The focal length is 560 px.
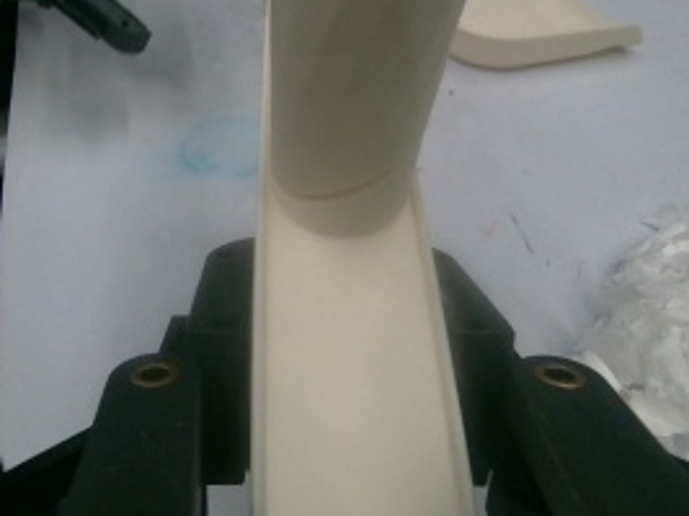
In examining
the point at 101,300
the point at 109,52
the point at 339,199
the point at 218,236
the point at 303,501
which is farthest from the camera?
the point at 109,52

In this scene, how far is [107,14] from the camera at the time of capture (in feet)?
0.764

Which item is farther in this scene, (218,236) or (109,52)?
(109,52)

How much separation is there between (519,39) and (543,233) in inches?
4.64

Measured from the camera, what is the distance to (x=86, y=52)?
1.007ft

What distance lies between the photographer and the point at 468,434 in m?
0.080

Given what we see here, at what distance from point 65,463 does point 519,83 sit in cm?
29.2

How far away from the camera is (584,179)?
25.9 cm

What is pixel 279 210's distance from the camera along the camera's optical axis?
0.094m

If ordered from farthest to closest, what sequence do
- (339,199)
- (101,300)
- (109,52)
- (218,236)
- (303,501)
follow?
(109,52) → (218,236) → (101,300) → (339,199) → (303,501)

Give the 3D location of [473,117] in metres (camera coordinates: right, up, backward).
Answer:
(0.062, 0.068, -0.284)

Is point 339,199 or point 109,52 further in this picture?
point 109,52

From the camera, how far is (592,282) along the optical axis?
0.729 ft

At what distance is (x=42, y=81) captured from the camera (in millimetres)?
289

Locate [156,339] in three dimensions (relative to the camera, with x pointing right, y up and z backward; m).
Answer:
(-0.068, -0.029, -0.194)

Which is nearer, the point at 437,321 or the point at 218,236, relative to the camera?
the point at 437,321

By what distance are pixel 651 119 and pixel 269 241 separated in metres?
0.262

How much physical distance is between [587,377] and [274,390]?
0.041 meters

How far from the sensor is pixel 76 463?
6.7cm

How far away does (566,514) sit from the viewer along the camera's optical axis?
0.188ft

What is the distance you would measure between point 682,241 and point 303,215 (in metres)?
0.196

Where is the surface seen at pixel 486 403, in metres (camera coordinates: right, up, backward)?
(0.020, -0.021, -0.081)

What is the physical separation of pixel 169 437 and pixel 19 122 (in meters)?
0.269
